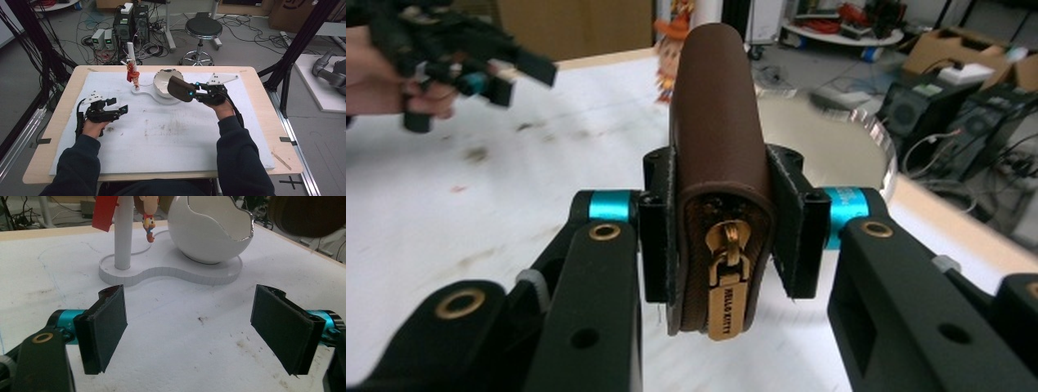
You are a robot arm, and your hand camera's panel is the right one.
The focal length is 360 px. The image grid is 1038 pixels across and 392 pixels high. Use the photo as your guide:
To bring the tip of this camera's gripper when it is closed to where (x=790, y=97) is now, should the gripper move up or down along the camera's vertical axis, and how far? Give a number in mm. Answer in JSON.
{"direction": "up", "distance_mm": 80}

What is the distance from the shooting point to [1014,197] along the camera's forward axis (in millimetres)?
1424

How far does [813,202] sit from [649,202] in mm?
38

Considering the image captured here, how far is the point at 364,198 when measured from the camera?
30.6 centimetres

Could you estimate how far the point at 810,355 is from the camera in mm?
225

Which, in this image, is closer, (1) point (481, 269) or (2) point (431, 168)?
(1) point (481, 269)

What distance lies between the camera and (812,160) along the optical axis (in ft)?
0.864

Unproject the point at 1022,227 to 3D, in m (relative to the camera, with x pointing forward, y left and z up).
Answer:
(1.227, -1.152, -0.112)

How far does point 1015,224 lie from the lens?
1.299 metres

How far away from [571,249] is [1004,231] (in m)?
1.678

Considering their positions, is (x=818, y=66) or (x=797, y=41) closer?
(x=818, y=66)

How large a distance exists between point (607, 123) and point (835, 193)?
0.375m

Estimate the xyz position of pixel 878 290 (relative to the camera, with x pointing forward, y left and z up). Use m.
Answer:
(0.060, -0.032, -0.016)

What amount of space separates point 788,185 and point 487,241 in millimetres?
269

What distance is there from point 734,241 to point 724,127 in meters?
0.036

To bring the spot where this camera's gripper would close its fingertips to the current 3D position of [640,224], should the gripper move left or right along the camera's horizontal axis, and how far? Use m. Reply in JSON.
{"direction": "left", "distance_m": 0.021}

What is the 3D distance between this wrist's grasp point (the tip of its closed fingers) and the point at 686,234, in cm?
1.8

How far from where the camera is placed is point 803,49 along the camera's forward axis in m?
2.616

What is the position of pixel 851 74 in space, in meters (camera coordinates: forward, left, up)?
(2.316, -1.047, 0.795)

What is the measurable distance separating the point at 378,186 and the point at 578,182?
0.578 feet

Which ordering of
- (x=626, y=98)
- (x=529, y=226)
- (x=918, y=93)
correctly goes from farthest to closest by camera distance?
1. (x=918, y=93)
2. (x=626, y=98)
3. (x=529, y=226)

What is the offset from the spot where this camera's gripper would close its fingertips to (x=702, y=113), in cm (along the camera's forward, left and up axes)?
(0.6, 0.5, 3.4)

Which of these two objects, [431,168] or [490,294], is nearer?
[490,294]

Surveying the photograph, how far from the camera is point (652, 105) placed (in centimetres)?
47.0

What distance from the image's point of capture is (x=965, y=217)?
1.117ft

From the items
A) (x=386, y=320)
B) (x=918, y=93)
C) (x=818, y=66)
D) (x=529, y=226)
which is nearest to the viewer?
(x=386, y=320)

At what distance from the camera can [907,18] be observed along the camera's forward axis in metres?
2.781
